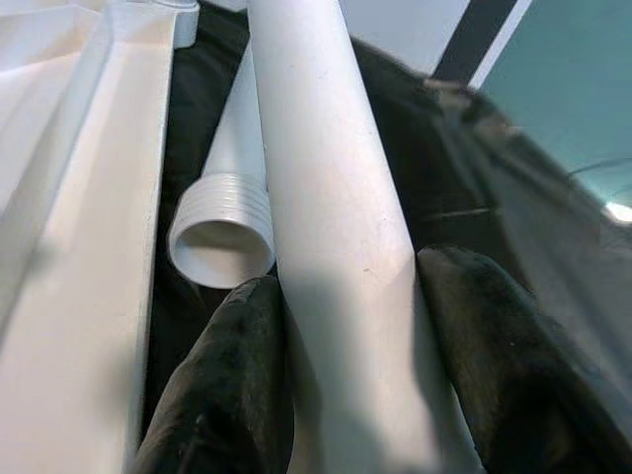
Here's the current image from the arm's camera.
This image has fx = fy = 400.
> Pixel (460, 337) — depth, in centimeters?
7.0 centimeters
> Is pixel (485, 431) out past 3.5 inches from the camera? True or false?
false
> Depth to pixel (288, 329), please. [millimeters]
88 millimeters
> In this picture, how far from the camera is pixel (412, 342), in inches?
3.1 inches
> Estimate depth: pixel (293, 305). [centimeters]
8.9 centimeters
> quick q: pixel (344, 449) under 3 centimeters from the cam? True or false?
false
